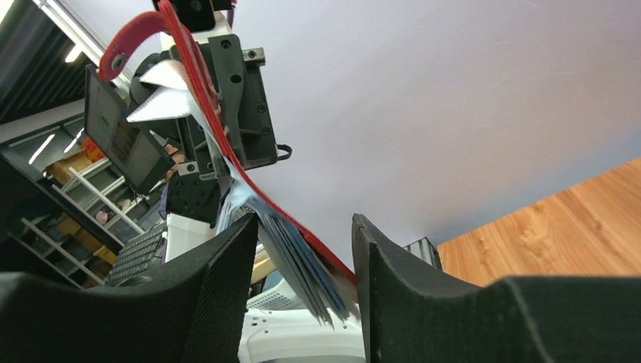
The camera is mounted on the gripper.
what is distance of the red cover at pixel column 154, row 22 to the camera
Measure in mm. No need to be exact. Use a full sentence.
Seen from the camera, the red cover at pixel column 154, row 22 lies at a depth of 147 millimeters.
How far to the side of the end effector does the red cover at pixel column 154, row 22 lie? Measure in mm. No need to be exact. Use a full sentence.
The lateral move that lines the hand up with the red cover at pixel column 154, row 22 is 69 millimeters to the left.
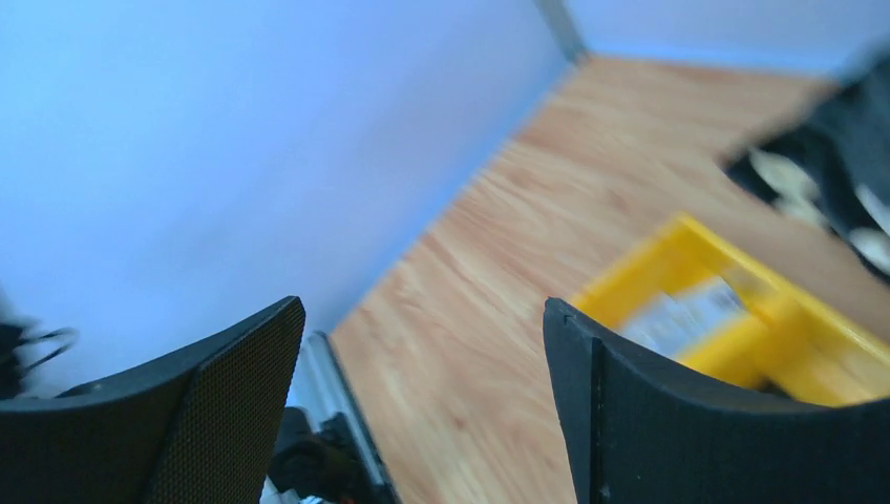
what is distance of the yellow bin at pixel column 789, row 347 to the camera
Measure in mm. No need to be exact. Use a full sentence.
Seen from the camera, the yellow bin at pixel column 789, row 347 lies at a depth of 369 millimeters.
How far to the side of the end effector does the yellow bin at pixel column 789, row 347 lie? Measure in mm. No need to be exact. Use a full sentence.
The lateral move that lines the hand up with the yellow bin at pixel column 789, row 347 is 294 millimeters to the right.
